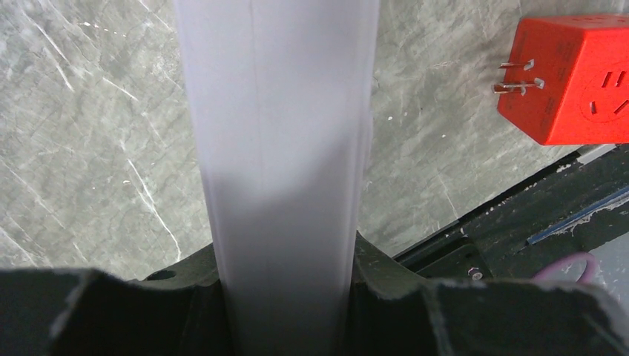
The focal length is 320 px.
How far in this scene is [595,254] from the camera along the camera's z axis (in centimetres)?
31.4

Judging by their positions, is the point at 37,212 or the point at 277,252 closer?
the point at 277,252

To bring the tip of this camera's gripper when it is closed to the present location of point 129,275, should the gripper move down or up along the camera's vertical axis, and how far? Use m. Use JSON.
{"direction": "down", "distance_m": 0.060}

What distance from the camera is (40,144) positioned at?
19.6 cm

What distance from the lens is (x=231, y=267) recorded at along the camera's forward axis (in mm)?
67

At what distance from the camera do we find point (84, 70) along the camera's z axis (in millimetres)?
178

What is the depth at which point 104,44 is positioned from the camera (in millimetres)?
173

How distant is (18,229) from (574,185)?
43.3cm

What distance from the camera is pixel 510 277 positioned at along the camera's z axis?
0.322m

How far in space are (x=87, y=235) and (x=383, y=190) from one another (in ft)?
0.733

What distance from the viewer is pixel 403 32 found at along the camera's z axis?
7.45 inches

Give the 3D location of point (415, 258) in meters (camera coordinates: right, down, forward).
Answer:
(0.092, 0.071, 0.289)

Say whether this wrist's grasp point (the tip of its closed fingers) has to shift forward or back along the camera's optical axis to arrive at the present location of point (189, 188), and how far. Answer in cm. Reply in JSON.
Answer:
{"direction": "forward", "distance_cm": 7.5}

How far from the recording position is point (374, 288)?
0.209ft

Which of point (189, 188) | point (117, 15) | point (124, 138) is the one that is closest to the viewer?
point (117, 15)

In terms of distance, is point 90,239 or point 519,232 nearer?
point 90,239

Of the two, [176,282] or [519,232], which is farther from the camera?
[519,232]

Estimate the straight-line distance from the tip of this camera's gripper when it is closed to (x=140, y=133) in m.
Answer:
0.124

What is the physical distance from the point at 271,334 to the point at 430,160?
19.4 centimetres

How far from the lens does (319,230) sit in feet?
0.204

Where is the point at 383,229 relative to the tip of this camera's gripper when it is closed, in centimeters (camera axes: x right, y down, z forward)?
(6.4, 2.4, 11.9)

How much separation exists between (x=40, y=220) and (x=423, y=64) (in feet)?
0.924

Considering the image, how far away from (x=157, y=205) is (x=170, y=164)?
0.117ft

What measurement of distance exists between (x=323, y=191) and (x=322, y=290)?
0.026 m

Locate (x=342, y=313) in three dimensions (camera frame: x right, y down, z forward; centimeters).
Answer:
(0.7, 3.2, 7.8)

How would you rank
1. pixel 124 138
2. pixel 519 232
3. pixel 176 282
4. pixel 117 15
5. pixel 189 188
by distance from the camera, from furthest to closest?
pixel 519 232
pixel 189 188
pixel 124 138
pixel 117 15
pixel 176 282

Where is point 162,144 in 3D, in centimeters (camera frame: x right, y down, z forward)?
(-9.8, -2.3, 20.6)
